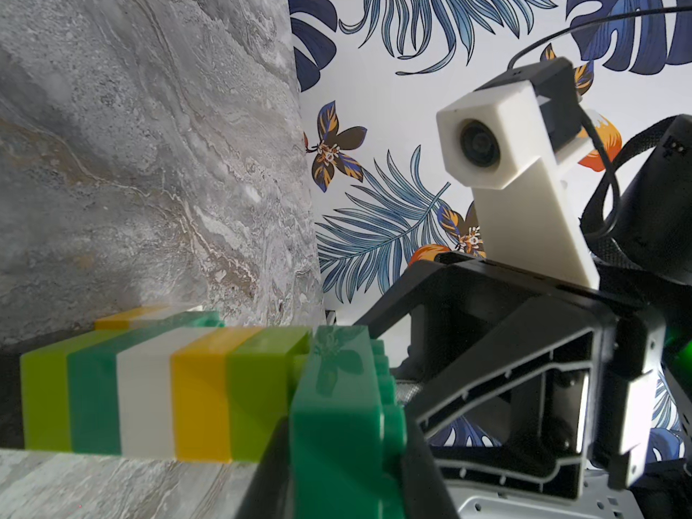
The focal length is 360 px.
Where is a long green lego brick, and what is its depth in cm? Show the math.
Location: (347, 419)
Edge pixels: (290, 447), (404, 447)
Size in pixels = 404 - 290 = 114 px
Physical size: about 2.4 cm
Depth = focal length * physical size / size in pixels = 360 * 2.4 / 114 = 7.6 cm
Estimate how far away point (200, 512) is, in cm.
24.5
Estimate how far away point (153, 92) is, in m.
0.217
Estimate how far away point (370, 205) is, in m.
0.599
